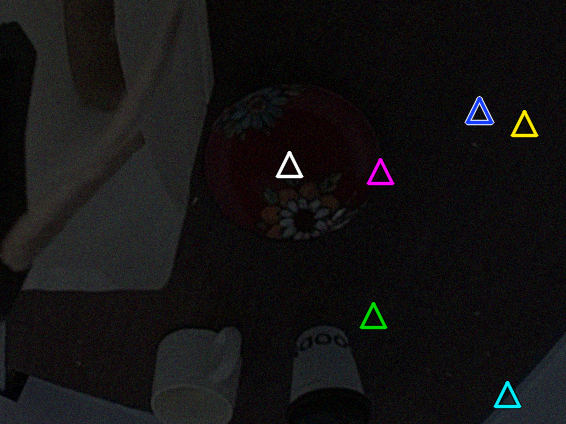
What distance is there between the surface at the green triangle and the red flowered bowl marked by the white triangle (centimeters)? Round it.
22 cm.
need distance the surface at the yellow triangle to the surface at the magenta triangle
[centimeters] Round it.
15 cm.
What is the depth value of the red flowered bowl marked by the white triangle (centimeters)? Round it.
46 cm.
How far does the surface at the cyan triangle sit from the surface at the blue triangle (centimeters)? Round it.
46 cm.
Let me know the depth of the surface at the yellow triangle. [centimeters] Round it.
45 cm.
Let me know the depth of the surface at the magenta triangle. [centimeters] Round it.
47 cm.
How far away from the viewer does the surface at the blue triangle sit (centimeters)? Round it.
44 cm.
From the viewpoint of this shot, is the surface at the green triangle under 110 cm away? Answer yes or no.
Yes.
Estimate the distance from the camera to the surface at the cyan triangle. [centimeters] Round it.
68 cm.
